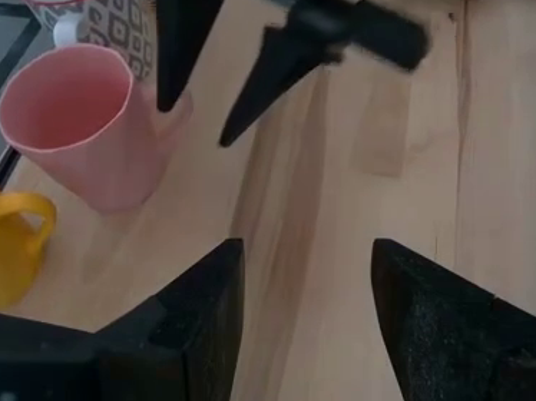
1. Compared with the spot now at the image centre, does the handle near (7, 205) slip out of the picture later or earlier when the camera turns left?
later
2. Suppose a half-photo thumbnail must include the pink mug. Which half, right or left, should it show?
left
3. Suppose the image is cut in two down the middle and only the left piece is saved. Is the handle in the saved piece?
yes
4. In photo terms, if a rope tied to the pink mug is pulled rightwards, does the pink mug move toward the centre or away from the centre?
toward the centre
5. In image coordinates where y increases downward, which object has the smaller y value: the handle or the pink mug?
the pink mug
